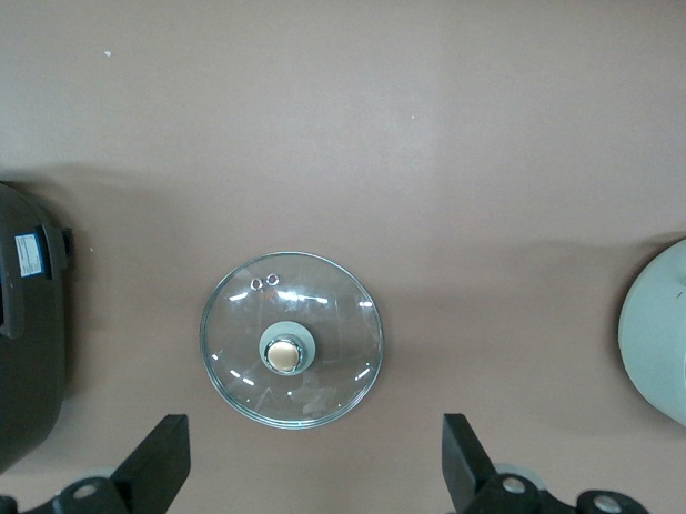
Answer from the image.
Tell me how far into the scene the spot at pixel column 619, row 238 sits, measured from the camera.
approx. 53.7 cm
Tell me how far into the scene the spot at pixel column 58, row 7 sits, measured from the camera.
approx. 52.5 cm
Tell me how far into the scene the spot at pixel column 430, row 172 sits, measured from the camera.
approx. 53.5 cm
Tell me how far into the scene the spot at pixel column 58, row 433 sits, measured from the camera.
approx. 59.2 cm
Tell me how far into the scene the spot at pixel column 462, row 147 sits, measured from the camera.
approx. 53.0 cm
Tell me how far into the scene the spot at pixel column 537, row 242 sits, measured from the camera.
approx. 54.1 cm
